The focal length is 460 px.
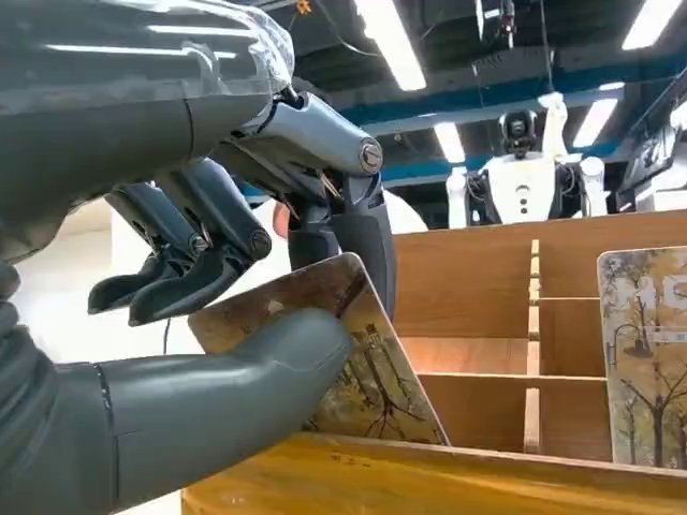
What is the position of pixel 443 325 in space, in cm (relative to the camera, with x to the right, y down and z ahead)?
(5.8, 4.0, 26.8)

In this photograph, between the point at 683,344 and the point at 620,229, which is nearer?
the point at 683,344

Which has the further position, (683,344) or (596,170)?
(596,170)

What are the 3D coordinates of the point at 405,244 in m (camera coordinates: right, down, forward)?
(0.036, -0.008, 0.271)

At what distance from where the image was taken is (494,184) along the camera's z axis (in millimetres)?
1898

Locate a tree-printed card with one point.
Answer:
(362,365)

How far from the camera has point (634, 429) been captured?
123 mm

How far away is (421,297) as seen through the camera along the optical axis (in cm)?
27.1

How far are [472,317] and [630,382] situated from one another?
137mm

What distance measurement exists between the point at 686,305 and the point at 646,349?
1.5 cm

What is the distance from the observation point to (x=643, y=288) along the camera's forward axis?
124 mm

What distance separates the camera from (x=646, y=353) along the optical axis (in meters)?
0.123

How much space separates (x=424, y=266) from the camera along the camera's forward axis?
26.9 cm

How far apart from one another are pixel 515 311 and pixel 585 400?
0.408ft

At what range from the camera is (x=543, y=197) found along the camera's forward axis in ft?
6.007

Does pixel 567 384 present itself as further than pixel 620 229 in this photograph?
No

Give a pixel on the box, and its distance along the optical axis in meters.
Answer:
(479, 268), 0.258 meters

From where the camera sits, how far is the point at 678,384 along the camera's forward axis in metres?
0.120
